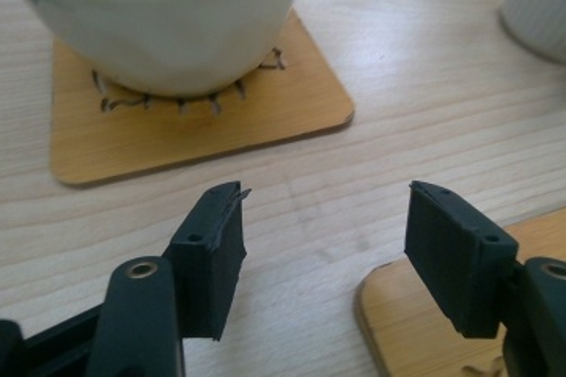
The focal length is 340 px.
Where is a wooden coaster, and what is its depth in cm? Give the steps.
Position in the image: (123, 132)
Opposite edges: (52, 115), (336, 78)
Size in the image = √((336 − 52)² + (115 − 78)²) = 286 px
Actual size ≈ 14.1 cm
Distance from the camera = focal length × actual size ÷ size in the image = 340 × 14.1 ÷ 286 = 16.8 cm
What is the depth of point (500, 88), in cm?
19.7
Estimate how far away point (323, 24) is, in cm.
21.9
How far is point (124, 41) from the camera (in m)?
0.116
